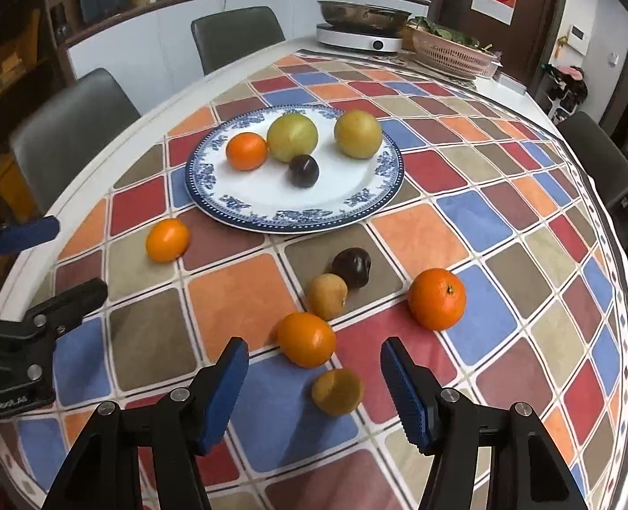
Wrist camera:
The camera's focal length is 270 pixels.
Question: Compute the depth of the spot at 455,420 in camera coordinates. Reply in plain English.
Answer: In camera coordinates, the spot at 455,420 has a depth of 6.0 cm.

Question: Compute the depth of the spot at 544,285 in camera coordinates. Reply in plain English.
Answer: In camera coordinates, the spot at 544,285 has a depth of 19.0 cm.

Question: Compute the depth of the spot at 349,438 in camera coordinates. Reply in plain English.
Answer: In camera coordinates, the spot at 349,438 has a depth of 13.0 cm.

Question: Compute the depth of the spot at 481,281 in camera coordinates. Reply in plain English.
Answer: In camera coordinates, the spot at 481,281 has a depth of 19.1 cm.

Question: Compute the depth of the spot at 414,481 in camera coordinates. Reply in plain English.
Answer: In camera coordinates, the spot at 414,481 has a depth of 11.2 cm.

